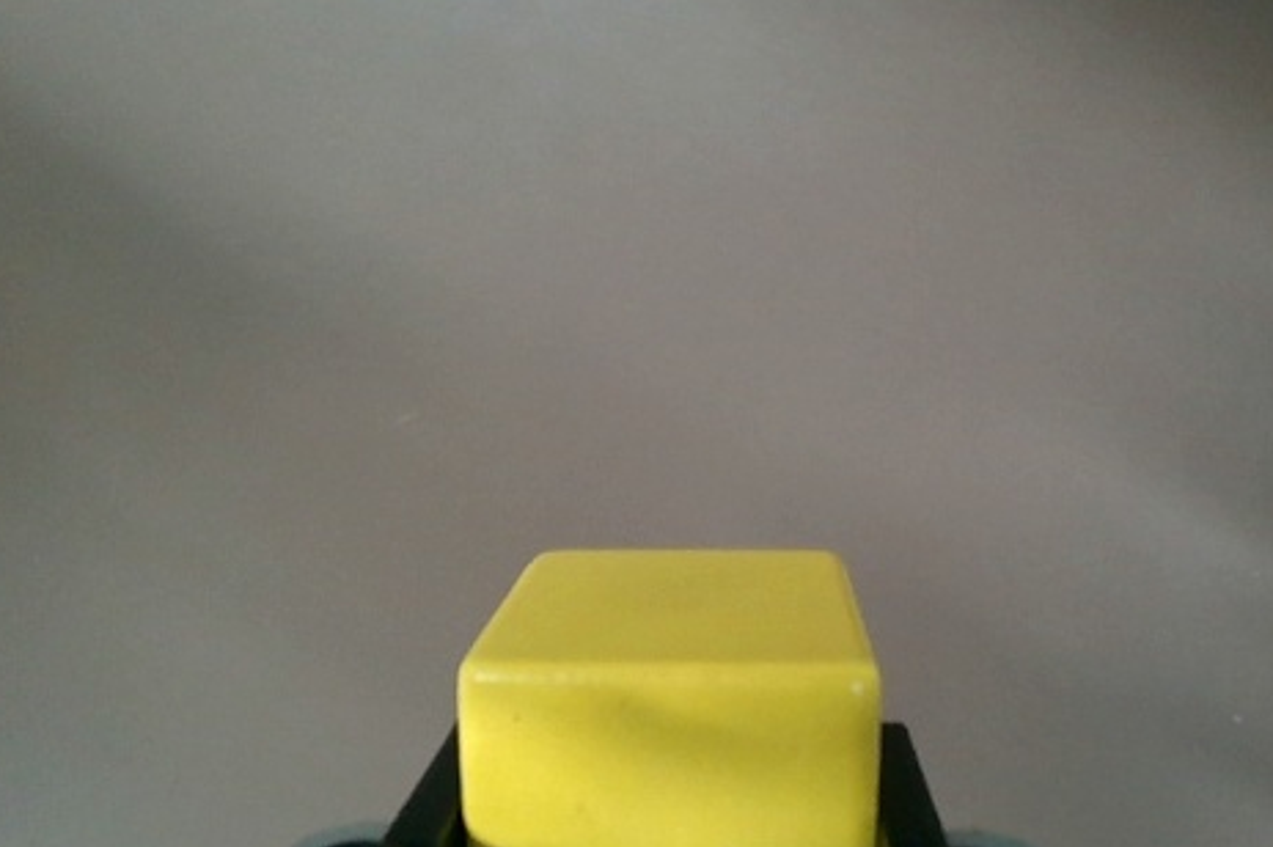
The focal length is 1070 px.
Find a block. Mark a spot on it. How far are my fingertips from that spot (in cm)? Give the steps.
Where the fingertips would meet: at (690, 779), depth ~ 16.4 cm
Block: at (672, 710), depth ~ 12.4 cm
Forward = object depth - fingertip depth = 12.4 - 16.4 = -4.0 cm
Right of the fingertips ~ 0.1 cm
Down from the fingertips ~ -2.3 cm
Distance = sqrt(forward**2 + right**2 + down**2) = sqrt((-4.0)**2 + 0.1**2 + (-2.3)**2) = 4.6 cm
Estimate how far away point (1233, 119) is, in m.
0.44
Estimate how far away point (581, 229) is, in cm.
46.5
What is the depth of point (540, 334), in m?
0.47
